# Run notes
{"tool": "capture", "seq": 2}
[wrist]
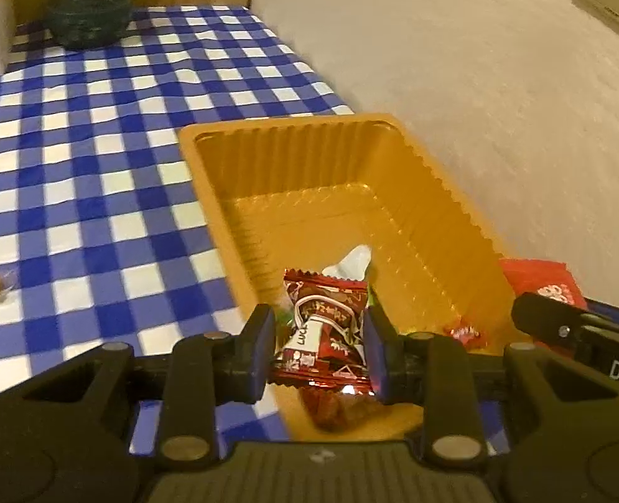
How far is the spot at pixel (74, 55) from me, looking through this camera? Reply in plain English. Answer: Relative to the camera, the spot at pixel (74, 55) sits at a depth of 19.9 inches.
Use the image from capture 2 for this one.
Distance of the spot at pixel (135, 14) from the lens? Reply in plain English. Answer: Seen from the camera, the spot at pixel (135, 14) lies at a depth of 24.0 inches.
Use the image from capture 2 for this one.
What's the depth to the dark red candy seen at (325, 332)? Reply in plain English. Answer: The photo places the dark red candy seen at (325, 332) at a depth of 5.9 inches.
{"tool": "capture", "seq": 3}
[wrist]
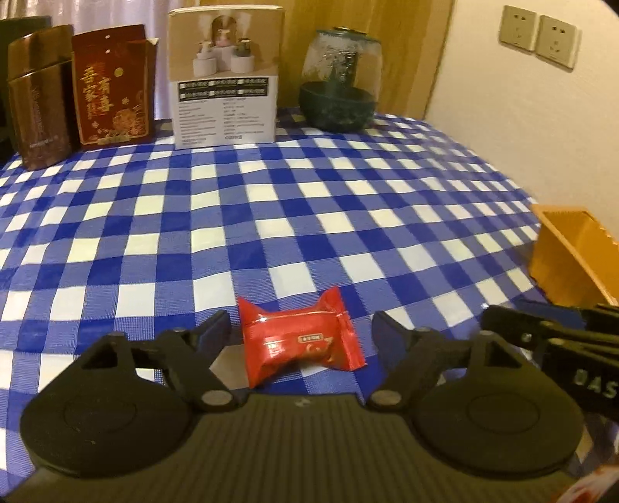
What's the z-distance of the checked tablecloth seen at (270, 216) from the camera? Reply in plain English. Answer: The checked tablecloth seen at (270, 216) sits 9.8 inches from the camera.
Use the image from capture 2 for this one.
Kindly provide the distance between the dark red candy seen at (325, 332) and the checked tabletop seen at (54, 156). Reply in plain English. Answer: The actual distance between the dark red candy seen at (325, 332) and the checked tabletop seen at (54, 156) is close to 14.4 inches.
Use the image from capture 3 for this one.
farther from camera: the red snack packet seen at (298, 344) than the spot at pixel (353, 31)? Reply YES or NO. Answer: NO.
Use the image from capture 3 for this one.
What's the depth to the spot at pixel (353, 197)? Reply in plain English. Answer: The estimated depth of the spot at pixel (353, 197) from the camera is 11.4 inches.
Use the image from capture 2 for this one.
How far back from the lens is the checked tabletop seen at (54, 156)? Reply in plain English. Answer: From where the picture was taken, the checked tabletop seen at (54, 156) is about 15.4 inches away.
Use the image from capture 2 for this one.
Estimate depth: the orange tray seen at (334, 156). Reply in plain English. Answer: The estimated depth of the orange tray seen at (334, 156) from the camera is 16.9 inches.
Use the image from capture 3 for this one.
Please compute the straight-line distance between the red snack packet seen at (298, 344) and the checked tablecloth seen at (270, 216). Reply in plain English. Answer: The segment joining the red snack packet seen at (298, 344) and the checked tablecloth seen at (270, 216) has a length of 5.3 inches.
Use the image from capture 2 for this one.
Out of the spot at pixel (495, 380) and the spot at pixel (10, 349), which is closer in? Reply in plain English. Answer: Measured from the camera, the closer of the spot at pixel (495, 380) and the spot at pixel (10, 349) is the spot at pixel (495, 380).
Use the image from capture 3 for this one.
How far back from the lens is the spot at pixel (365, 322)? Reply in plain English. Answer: From where the picture was taken, the spot at pixel (365, 322) is about 7.0 inches away.
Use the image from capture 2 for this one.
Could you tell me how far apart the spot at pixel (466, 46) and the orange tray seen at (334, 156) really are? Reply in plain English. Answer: The straight-line distance between the spot at pixel (466, 46) and the orange tray seen at (334, 156) is 6.6 inches.
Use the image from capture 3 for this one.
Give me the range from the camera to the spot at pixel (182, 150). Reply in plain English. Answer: From where the picture was taken, the spot at pixel (182, 150) is about 13.0 inches away.
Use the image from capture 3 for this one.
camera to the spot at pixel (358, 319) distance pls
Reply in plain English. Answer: Relative to the camera, the spot at pixel (358, 319) sits at a depth of 7.1 inches.
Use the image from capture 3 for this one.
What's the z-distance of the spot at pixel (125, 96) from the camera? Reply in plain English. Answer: The range from the camera to the spot at pixel (125, 96) is 11.3 inches.
